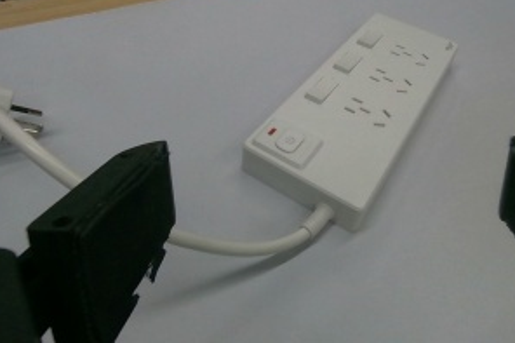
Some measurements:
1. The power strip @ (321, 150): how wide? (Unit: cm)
Roughly 8.3 cm.
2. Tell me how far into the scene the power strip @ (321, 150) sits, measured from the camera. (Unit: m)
Roughly 0.239 m.
